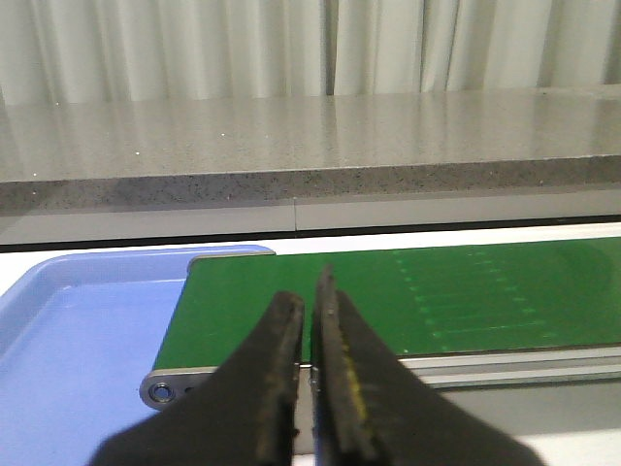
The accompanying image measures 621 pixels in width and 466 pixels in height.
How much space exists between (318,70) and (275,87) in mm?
115

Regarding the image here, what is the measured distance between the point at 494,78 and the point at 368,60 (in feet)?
1.046

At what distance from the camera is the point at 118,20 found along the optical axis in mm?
1076

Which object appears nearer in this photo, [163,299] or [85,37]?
[163,299]

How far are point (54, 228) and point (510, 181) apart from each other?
0.589m

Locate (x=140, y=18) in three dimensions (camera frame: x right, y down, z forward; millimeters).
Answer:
(-384, -432, 1077)

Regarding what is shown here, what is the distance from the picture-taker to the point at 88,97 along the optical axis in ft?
3.731

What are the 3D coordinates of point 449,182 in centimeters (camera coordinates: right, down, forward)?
(17.7, -3.8, 61.0)

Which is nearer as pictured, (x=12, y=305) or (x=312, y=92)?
(x=12, y=305)

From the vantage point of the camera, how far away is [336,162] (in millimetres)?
626

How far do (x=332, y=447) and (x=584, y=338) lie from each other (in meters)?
0.304

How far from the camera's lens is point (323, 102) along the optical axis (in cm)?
106.9

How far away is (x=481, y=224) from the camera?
639 mm

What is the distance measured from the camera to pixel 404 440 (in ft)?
0.201

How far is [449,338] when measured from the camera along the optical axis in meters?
0.325

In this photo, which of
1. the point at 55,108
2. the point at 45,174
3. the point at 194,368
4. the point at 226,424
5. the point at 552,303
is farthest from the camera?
the point at 55,108

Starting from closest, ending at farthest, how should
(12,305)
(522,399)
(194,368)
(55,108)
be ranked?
(194,368) < (522,399) < (12,305) < (55,108)

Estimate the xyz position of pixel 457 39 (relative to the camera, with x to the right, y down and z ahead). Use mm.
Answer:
(343, -403, 1123)

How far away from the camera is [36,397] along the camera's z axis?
14.89 inches

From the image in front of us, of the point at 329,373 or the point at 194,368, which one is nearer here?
the point at 329,373

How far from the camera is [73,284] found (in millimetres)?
530

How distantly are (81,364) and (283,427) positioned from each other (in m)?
0.402

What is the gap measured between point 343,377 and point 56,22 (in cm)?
120.8
